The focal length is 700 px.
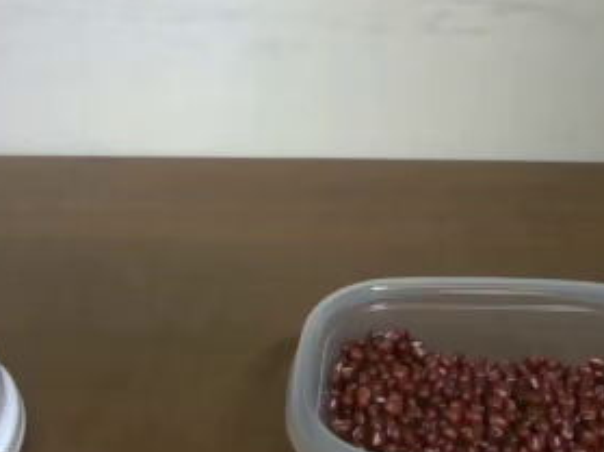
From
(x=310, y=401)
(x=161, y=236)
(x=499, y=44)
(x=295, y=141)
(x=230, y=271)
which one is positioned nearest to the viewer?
(x=310, y=401)

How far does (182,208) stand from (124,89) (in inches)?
5.45

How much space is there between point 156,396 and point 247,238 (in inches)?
6.55

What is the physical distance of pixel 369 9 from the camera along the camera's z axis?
569mm

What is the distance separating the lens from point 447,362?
0.303 metres

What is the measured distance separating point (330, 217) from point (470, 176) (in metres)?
0.139

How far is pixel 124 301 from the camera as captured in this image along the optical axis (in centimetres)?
44.7

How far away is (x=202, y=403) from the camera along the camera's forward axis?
36.3cm

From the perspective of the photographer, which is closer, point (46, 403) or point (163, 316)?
point (46, 403)

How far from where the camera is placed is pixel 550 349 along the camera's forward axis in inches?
12.16

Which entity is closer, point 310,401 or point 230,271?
point 310,401

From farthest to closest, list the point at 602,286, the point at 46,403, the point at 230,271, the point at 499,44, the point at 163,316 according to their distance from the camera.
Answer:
the point at 499,44
the point at 230,271
the point at 163,316
the point at 46,403
the point at 602,286

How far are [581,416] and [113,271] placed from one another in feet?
1.038

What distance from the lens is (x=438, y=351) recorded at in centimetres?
31.7

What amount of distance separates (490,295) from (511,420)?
0.060 m

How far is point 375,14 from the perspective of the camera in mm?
570

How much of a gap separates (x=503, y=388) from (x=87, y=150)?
0.481 metres

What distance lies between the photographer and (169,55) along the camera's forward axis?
60.7 centimetres

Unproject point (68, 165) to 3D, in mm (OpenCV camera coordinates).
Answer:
(-202, -53, 643)

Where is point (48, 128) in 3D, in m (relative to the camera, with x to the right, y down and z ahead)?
(-0.222, -0.086, 0.653)

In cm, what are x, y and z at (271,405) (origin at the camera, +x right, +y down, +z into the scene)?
(-1.4, 9.1, 35.7)

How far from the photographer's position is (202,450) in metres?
0.334

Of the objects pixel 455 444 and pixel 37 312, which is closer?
pixel 455 444
